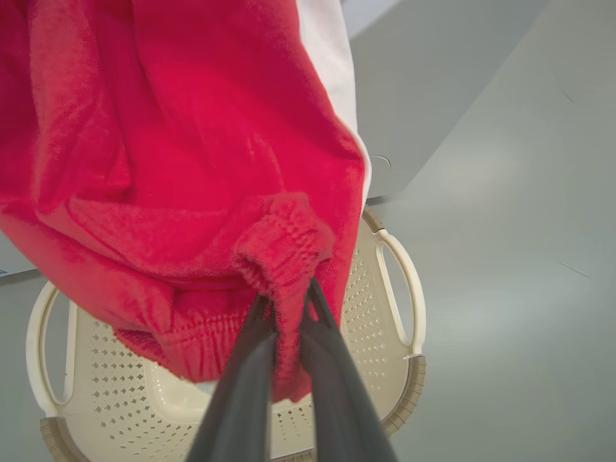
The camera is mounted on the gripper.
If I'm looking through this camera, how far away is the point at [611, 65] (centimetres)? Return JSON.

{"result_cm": 70.9}

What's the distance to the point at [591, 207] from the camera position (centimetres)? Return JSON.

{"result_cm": 52.4}

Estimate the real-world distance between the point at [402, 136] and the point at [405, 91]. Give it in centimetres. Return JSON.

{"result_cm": 6.7}

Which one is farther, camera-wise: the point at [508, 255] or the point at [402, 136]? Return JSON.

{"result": "point at [508, 255]"}

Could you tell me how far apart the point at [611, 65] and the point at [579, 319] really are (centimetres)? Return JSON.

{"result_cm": 64.7}

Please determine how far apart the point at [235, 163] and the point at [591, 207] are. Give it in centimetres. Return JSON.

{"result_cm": 62.9}

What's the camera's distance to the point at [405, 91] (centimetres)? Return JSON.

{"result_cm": 25.0}

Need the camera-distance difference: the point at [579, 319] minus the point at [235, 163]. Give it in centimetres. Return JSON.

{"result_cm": 30.9}

